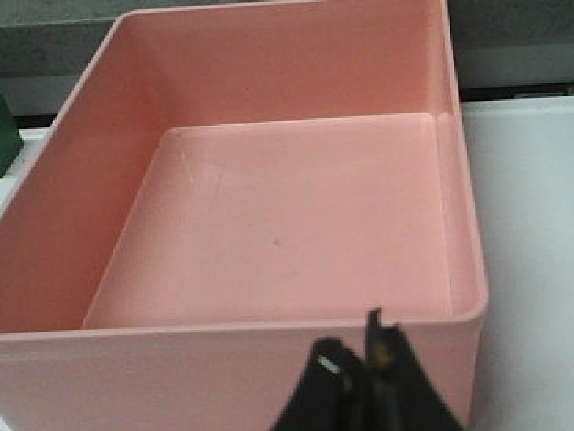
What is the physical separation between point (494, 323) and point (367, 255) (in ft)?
0.30

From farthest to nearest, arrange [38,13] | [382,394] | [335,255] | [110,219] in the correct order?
1. [38,13]
2. [110,219]
3. [335,255]
4. [382,394]

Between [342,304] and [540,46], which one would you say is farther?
[540,46]

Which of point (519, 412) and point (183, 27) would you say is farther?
point (183, 27)

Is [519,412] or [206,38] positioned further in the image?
[206,38]

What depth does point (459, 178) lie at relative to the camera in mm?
387

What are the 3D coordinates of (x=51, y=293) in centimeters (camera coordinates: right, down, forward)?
(-12.9, 4.3, 44.3)

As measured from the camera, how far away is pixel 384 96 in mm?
594

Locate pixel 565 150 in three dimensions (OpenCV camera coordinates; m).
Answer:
(0.200, -0.047, 0.544)

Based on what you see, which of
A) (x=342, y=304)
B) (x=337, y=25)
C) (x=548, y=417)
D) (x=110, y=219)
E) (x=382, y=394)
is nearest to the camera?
(x=382, y=394)

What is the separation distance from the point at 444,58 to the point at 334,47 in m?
0.12

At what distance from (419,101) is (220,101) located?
0.15 meters

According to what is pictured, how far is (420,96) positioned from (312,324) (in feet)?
1.05

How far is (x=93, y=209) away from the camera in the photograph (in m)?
0.50

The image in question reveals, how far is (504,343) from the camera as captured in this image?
421 millimetres

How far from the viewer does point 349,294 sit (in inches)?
18.18

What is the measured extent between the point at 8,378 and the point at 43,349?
0.097ft

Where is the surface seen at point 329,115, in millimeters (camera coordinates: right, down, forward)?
(34, -79, 610)

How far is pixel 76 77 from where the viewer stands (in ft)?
2.07

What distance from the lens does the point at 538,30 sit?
1.847 ft

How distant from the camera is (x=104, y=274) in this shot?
19.93 inches

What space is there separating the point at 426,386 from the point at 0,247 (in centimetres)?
34.2

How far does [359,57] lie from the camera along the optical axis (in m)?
0.57
